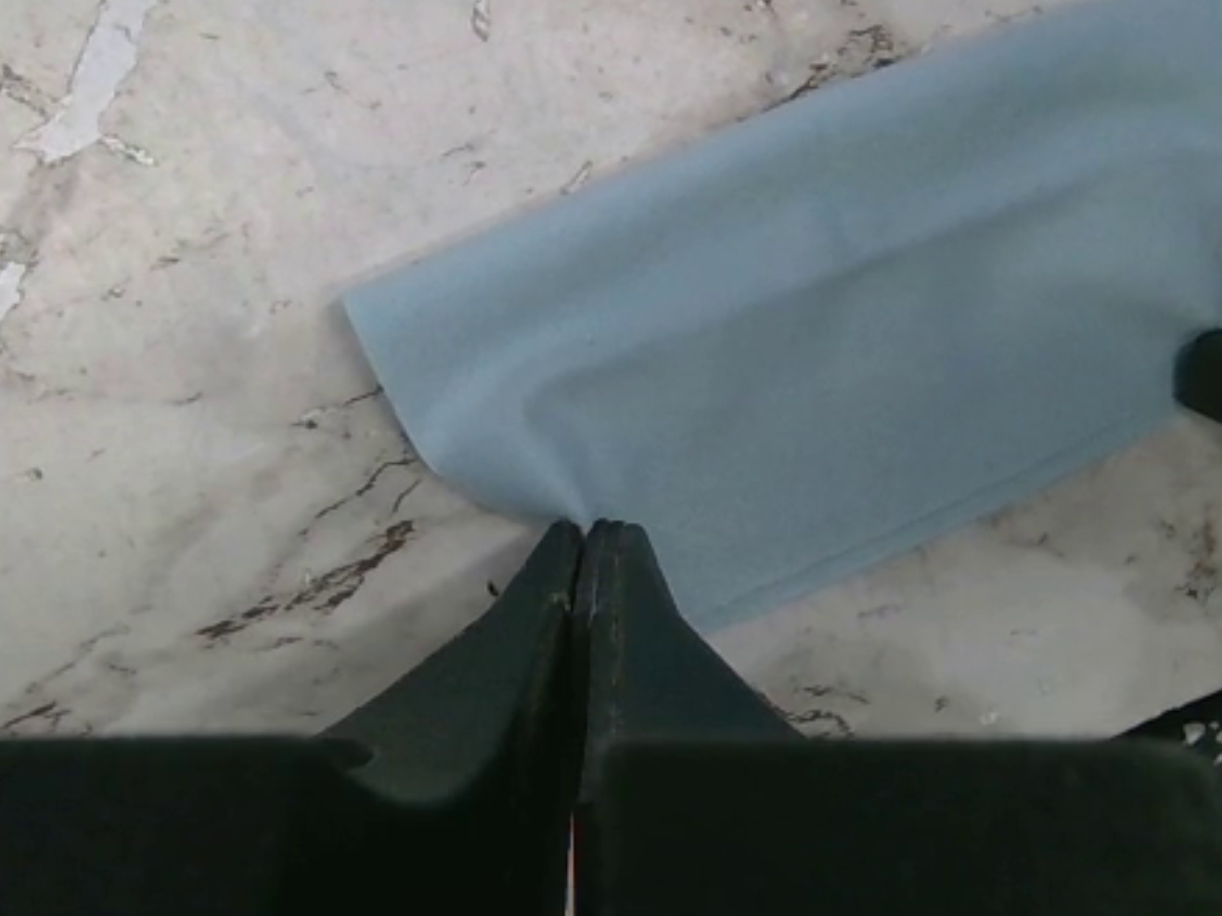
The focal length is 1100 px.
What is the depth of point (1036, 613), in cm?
17.1
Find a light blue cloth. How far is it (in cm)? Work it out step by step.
Position in the image: (833, 329)
Endpoints: (771, 112), (949, 527)
Span in the image = sqrt((949 - 771)^2 + (527 - 112)^2) = 452 px
Actual span: about 6.7 cm
Depth = focal length * actual span / span in the image = 1100 * 6.7 / 452 = 16.3 cm
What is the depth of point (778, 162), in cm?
15.1
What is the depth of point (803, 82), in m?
0.154
